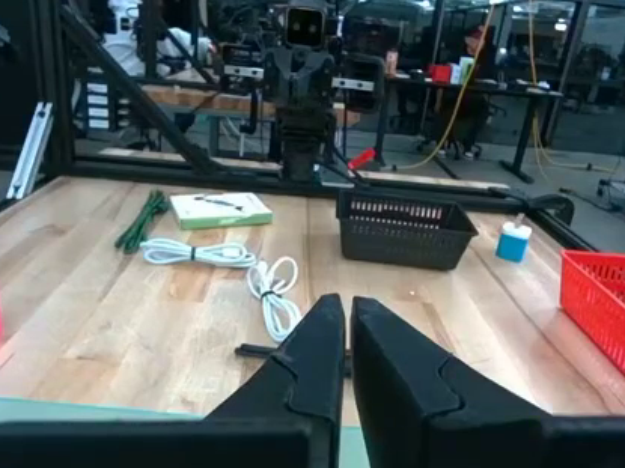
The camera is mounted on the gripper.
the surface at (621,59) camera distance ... 431.8 centimeters
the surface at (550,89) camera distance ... 416.1 centimeters
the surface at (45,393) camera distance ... 31.9 centimeters
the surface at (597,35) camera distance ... 428.9 centimeters
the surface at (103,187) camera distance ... 70.2 centimeters
